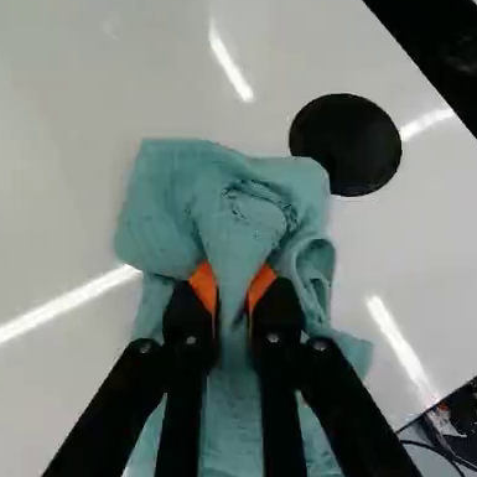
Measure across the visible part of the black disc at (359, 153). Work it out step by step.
True size ≈ 8.9 cm
Edges: (309, 103), (387, 181)
Apparent size = √((387 − 309)² + (181 − 103)²) = 110 px
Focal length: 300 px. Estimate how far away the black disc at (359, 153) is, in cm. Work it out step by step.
Distance from the camera = focal length × true size / apparent size = 300 × 8.9 / 110 = 24.3 cm
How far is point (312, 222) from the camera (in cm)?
19.9
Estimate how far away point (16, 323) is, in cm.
20.0
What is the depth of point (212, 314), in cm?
13.0
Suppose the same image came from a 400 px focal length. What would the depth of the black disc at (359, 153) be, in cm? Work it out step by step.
Distance from the camera = focal length × true size / apparent size = 400 × 8.9 / 110 = 32.4 cm
